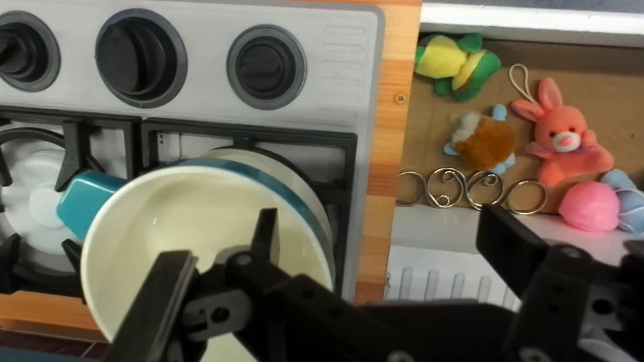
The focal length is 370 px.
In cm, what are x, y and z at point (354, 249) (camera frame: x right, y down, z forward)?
(2.3, 4.8, 25.9)

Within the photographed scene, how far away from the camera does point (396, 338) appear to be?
0.074 meters

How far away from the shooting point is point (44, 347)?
1.007 ft

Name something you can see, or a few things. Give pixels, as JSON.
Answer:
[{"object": "dish", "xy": [176, 216]}]

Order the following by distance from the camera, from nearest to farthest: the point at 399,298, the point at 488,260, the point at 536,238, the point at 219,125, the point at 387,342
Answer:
the point at 387,342 < the point at 536,238 < the point at 488,260 < the point at 219,125 < the point at 399,298

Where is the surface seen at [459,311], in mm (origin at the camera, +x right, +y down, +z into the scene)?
(35, 33, 94)

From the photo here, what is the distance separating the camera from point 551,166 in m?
0.318

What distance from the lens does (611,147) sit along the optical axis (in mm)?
326

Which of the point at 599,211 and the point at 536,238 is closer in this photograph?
the point at 536,238

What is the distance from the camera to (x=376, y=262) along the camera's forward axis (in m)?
0.270

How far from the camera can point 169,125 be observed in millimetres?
234

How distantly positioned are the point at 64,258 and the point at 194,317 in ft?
0.700

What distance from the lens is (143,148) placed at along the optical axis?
23.8 centimetres

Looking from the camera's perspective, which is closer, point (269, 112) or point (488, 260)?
point (488, 260)

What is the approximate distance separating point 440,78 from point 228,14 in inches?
6.99

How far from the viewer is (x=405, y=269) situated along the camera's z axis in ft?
0.896

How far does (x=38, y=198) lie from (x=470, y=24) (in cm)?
30.9
